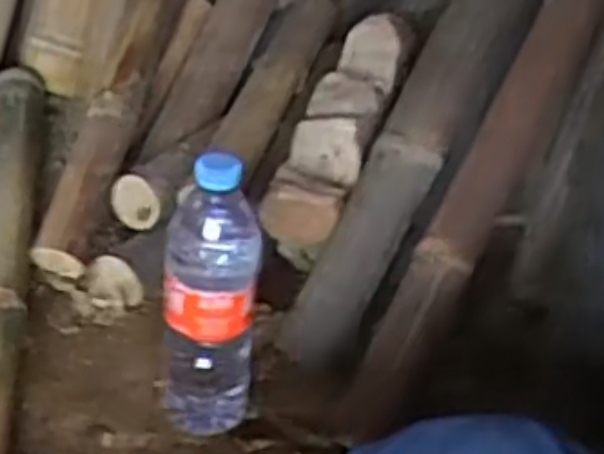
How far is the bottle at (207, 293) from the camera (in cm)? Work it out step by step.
Edge pixels: (221, 150), (194, 436)
Real size ≈ 22.1 cm
Size in pixels = sqrt((221 - 194)^2 + (436 - 150)^2) = 287 px
Focal length ≈ 1080 px
Depth = focal length * real size / size in pixels = 1080 * 22.1 / 287 = 83.2 cm
